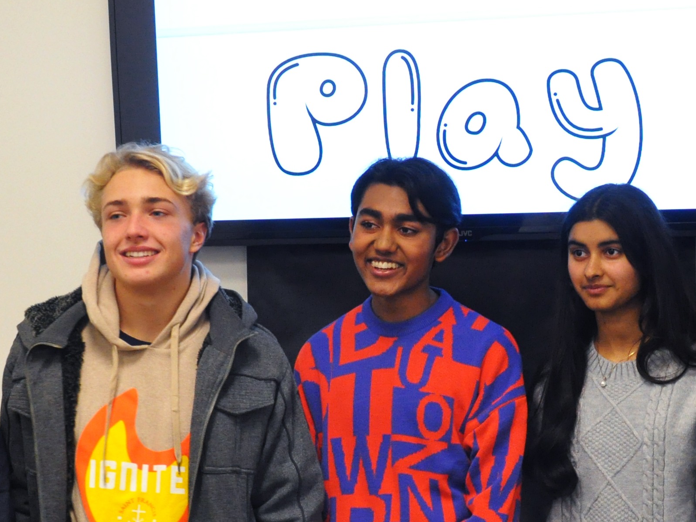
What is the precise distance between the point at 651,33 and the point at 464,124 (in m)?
0.42

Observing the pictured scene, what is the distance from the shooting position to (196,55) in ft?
8.19

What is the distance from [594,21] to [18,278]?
56.8 inches

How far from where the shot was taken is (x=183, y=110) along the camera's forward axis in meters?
2.49

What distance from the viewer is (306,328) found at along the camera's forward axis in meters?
2.42

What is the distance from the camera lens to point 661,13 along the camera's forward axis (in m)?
2.24

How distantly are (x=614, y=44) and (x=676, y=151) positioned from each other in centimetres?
25

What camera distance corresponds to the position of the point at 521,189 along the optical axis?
2.30 metres

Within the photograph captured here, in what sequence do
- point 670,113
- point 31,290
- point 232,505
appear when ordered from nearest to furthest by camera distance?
point 232,505 → point 670,113 → point 31,290

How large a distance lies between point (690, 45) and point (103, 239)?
123 centimetres

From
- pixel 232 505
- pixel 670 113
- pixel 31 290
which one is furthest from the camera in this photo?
pixel 31 290

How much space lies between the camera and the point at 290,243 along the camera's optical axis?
244 cm

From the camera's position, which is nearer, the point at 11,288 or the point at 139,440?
the point at 139,440

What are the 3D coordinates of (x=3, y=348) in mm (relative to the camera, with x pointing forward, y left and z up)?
(2653, 814, -210)

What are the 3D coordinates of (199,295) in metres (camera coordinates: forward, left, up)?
(1.84, 0.24, -0.06)

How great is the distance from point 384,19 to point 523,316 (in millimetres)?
702

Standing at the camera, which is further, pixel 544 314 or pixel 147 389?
pixel 544 314

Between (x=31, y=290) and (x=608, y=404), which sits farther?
(x=31, y=290)

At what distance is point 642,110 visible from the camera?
7.37 feet

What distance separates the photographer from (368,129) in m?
2.40

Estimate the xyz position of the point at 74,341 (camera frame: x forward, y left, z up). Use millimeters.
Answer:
(1808, 442, -133)

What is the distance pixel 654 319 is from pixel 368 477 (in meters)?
0.56

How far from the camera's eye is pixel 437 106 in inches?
92.7
